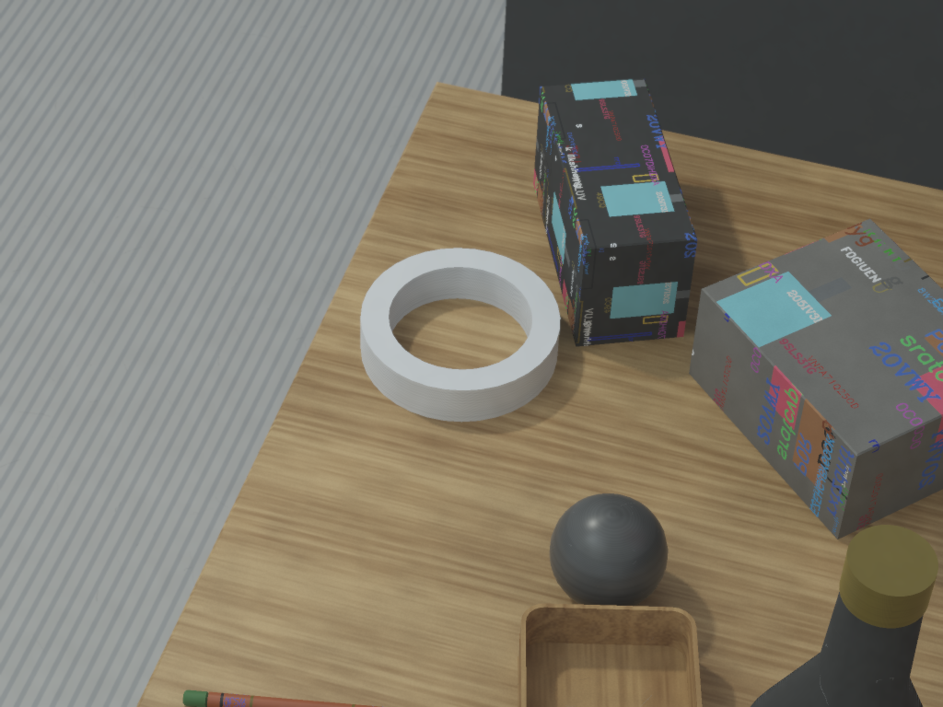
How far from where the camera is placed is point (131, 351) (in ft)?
7.49

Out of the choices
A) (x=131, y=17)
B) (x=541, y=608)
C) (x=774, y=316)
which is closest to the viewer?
(x=541, y=608)

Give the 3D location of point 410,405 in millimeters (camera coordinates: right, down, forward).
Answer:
(-32, 27, 1195)

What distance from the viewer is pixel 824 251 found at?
1.20 m

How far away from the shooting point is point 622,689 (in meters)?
1.08

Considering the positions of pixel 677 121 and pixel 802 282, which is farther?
pixel 677 121

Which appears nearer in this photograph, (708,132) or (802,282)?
(802,282)

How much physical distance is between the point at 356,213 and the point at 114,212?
255 millimetres

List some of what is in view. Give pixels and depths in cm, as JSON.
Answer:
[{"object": "box", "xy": [832, 372], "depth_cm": 113.8}]

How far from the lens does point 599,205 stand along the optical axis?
120.3cm

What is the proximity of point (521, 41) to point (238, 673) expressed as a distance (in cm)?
66.2

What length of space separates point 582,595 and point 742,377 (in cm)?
15.9

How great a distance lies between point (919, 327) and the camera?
116.2 centimetres

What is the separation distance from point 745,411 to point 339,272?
4.012 ft

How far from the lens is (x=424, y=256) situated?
48.98 inches

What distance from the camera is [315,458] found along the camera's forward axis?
1173 millimetres

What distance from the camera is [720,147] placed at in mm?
1350

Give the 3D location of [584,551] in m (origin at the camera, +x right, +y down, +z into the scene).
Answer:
(0.053, 0.093, 1.076)
